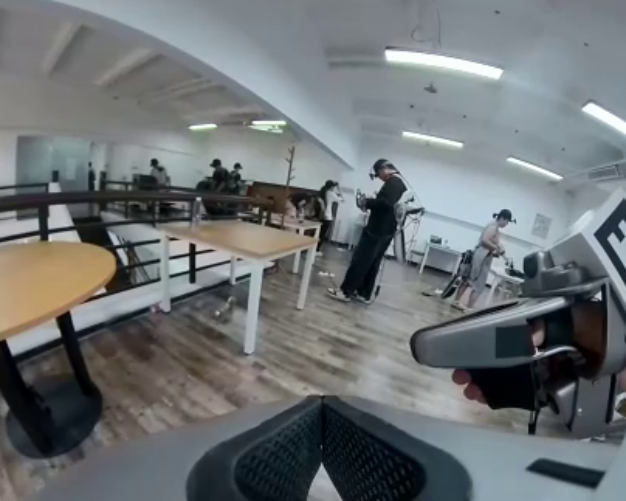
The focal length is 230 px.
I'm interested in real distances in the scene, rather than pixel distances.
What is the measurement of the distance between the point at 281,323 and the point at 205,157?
691.2cm

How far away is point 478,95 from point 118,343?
18.256ft

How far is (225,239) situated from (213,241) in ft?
0.303

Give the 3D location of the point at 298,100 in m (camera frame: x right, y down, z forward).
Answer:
(-0.215, -2.155, 3.118)

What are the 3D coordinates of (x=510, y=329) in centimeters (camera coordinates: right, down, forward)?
(12.3, 4.6, 11.3)

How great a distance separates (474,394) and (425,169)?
6.589m

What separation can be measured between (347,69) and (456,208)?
4.156 meters

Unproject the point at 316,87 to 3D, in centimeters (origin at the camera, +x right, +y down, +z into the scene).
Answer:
(4.9, -264.8, 348.0)

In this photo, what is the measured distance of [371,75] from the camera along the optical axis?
3570mm

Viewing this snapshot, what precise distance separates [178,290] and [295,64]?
3.185 metres

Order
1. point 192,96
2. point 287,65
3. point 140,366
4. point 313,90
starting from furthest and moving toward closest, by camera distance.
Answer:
point 192,96, point 313,90, point 287,65, point 140,366

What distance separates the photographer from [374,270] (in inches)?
112.03

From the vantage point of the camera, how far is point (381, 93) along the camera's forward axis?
4.149 meters

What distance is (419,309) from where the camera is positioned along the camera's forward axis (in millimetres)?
2969

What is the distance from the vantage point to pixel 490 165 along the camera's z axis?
16.534 ft

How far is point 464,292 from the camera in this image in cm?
328.1

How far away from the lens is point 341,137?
4.907 m

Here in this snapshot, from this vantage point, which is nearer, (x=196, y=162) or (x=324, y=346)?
(x=324, y=346)

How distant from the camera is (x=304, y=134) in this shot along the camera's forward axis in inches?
147.42

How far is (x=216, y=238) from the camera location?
154.7 cm

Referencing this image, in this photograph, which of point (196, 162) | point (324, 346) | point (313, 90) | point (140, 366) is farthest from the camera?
point (196, 162)

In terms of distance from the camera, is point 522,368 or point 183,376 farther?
point 183,376
